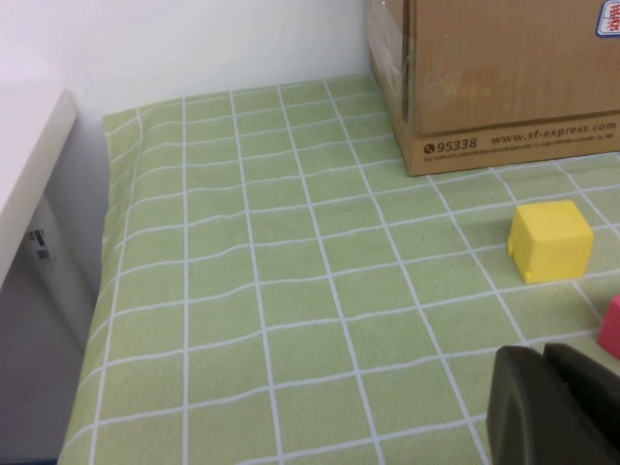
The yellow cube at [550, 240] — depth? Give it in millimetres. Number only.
339
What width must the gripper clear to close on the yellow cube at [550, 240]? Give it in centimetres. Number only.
5.1
